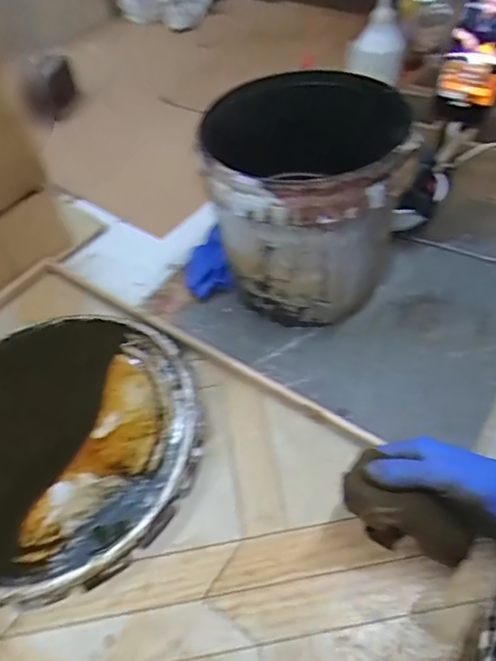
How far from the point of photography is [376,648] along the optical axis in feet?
1.219

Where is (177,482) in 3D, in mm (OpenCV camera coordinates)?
(-62, 133, 440)

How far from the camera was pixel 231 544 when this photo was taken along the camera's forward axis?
42.5cm

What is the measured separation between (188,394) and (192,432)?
1.55 inches

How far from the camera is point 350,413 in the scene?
0.499 meters

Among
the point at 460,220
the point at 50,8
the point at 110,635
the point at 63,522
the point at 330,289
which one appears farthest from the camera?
the point at 50,8

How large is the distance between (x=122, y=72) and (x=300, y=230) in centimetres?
98.3

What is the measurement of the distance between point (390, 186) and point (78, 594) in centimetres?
42.9

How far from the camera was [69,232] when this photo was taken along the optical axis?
0.689 meters

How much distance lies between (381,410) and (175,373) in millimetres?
210

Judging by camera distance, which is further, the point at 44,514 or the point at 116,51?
the point at 116,51

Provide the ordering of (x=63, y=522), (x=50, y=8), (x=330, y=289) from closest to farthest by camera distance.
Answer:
1. (x=63, y=522)
2. (x=330, y=289)
3. (x=50, y=8)

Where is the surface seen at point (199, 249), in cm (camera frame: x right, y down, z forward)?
(-6.1, -10.2, 63.3)

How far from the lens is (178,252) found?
66.9 centimetres

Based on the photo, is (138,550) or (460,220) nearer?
(138,550)

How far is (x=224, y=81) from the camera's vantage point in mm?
1157

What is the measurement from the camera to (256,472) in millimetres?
470

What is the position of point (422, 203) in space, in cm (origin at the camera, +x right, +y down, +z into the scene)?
(20.8, -15.1, 59.8)

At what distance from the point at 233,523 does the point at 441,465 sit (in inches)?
7.14

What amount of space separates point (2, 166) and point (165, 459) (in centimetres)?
38.6

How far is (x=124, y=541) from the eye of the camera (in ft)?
1.364

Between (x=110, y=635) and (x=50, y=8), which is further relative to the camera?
(x=50, y=8)

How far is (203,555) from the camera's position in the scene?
421mm
